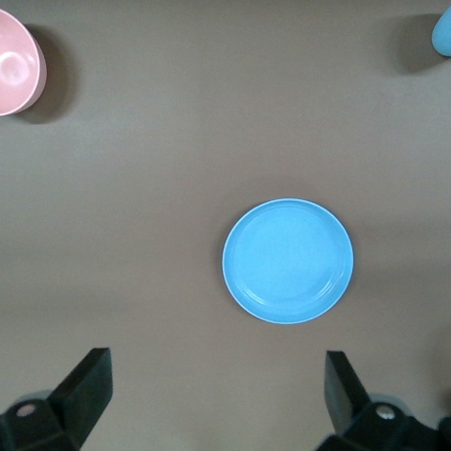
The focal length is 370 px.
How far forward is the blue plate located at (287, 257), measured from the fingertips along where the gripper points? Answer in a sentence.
The forward distance from the fingertips along the approach axis to the blue plate is 401 millimeters.
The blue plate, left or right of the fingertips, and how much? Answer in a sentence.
Taken left-right from the claw, the blue plate is located 80 millimeters right.
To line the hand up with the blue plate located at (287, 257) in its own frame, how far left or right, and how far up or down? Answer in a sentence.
Aligning the claw with the blue plate located at (287, 257) in the gripper's own frame takes 80 millimeters right and 35 millimeters down.
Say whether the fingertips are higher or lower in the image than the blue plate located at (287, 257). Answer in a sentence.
The fingertips are lower in the image.
